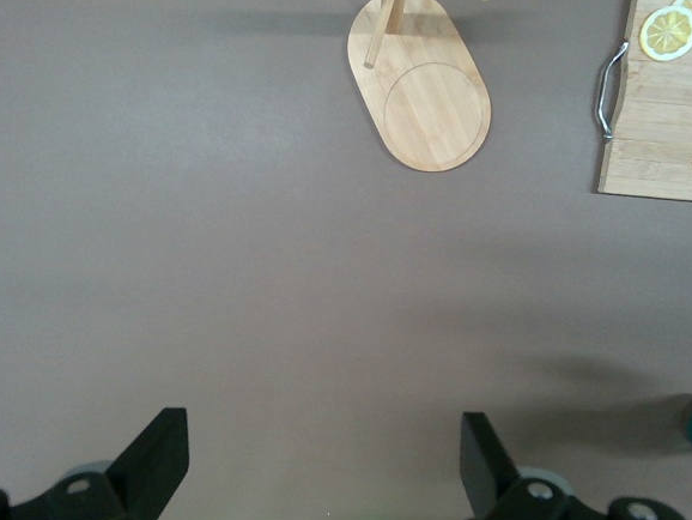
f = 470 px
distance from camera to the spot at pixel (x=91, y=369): 649 mm
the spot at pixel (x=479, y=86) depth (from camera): 552 mm
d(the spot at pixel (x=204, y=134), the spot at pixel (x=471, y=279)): 388 mm
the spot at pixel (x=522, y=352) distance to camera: 614 mm
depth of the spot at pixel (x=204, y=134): 587 mm
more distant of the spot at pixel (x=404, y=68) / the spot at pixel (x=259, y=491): the spot at pixel (x=259, y=491)
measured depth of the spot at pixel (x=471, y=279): 601 mm
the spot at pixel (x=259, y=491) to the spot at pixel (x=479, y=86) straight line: 625 mm
